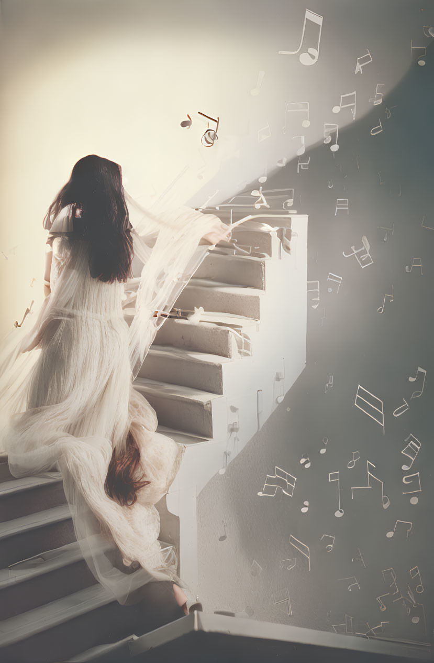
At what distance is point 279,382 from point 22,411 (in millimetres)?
926

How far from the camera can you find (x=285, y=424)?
2295mm

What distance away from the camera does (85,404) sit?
186 centimetres

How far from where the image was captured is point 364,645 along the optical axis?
2350 mm

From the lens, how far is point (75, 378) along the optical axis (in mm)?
1845

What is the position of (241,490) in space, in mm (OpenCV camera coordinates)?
(92, 594, 2232)

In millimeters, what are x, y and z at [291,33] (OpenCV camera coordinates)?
(269, -1070, 2141)

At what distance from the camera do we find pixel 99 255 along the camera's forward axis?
1.83 meters

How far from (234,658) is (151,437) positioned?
91 centimetres

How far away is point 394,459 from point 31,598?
1493 millimetres

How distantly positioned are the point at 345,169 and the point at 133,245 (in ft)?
3.11

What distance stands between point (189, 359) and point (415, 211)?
1.13 meters

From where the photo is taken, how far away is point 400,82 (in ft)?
7.57

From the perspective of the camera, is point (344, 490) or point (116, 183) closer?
point (116, 183)

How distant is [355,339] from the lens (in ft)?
7.81

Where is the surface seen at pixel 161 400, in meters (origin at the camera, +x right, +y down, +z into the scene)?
(-0.19, 0.23, 2.02)

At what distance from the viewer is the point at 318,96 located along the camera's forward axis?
2.20 meters

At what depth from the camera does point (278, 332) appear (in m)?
2.21

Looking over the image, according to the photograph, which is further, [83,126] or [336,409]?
[336,409]
